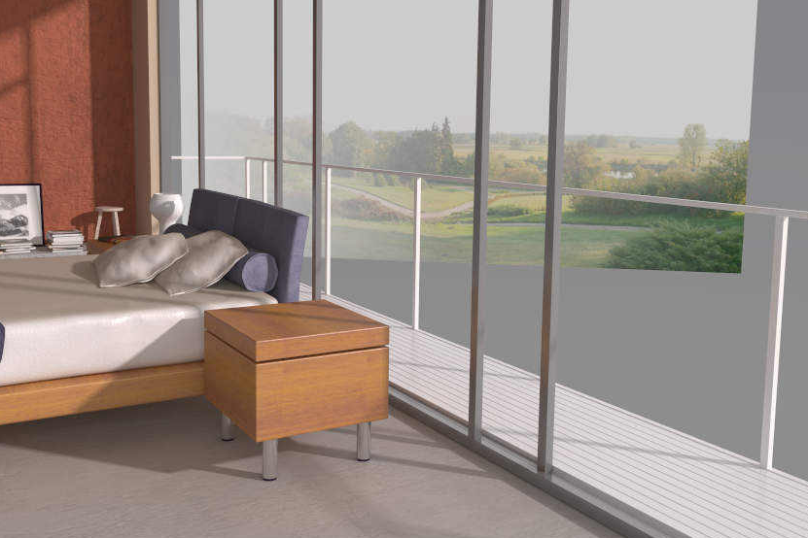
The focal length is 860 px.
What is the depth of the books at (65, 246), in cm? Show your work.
Edge pixels: (47, 247), (83, 245)
True size ≈ 30.6 cm
Apparent size = sqrt((83 - 47)^2 + (247 - 245)^2) = 36 px
Depth = focal length * true size / apparent size = 860 * 30.6 / 36 = 731.0 cm
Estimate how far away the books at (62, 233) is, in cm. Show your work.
Edge pixels: (45, 234), (82, 233)
True size ≈ 31.4 cm
Apparent size = sqrt((82 - 45)^2 + (234 - 233)^2) = 37 px
Depth = focal length * true size / apparent size = 860 * 31.4 / 37 = 729.8 cm
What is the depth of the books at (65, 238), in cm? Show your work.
Edge pixels: (46, 237), (83, 237)
True size ≈ 32.3 cm
Apparent size = 83 - 46 = 37 px
Depth = focal length * true size / apparent size = 860 * 32.3 / 37 = 750.8 cm
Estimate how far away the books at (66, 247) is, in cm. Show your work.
Edge pixels: (47, 247), (85, 246)
True size ≈ 32.6 cm
Apparent size = sqrt((85 - 47)^2 + (247 - 246)^2) = 38 px
Depth = focal length * true size / apparent size = 860 * 32.6 / 38 = 737.8 cm
